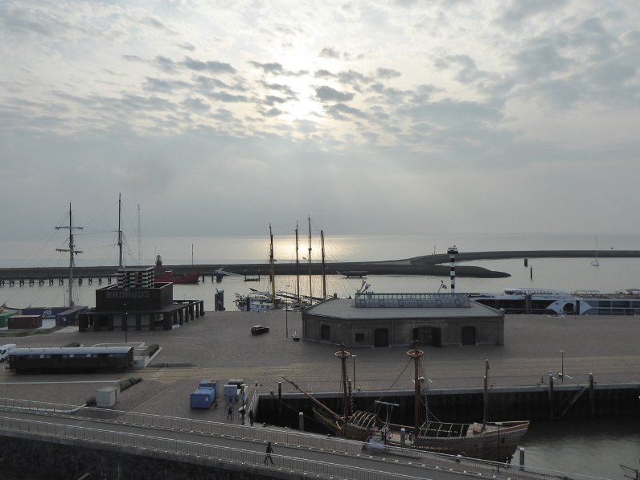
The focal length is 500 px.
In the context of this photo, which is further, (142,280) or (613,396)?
(142,280)

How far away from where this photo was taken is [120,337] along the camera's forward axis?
49473mm

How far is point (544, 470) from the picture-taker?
20145mm

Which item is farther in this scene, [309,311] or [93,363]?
[309,311]

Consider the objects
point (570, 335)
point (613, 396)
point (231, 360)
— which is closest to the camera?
point (613, 396)

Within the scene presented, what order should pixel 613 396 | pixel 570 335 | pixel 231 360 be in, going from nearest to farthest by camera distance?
pixel 613 396 < pixel 231 360 < pixel 570 335

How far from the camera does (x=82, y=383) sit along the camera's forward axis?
3494 centimetres

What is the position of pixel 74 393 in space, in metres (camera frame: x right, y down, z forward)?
(-15.80, 9.89, 32.31)

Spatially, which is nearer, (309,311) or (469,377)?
(469,377)

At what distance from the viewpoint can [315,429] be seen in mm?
31583

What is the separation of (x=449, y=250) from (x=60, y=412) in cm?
5529

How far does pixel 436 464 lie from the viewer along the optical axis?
69.9 feet

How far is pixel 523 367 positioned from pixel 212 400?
2304cm

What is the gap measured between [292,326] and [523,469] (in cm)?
3570

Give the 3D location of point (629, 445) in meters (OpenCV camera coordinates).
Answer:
(18.22, 12.06, 29.48)

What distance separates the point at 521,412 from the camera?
3251cm

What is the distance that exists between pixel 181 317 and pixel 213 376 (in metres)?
22.5

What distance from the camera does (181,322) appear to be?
56498 mm

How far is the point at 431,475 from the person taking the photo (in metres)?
20.1

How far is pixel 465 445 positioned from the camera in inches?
1017

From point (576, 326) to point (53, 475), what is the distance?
4957cm

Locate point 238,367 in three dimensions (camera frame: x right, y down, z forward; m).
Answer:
(-6.22, 9.76, 38.26)

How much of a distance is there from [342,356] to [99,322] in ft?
115
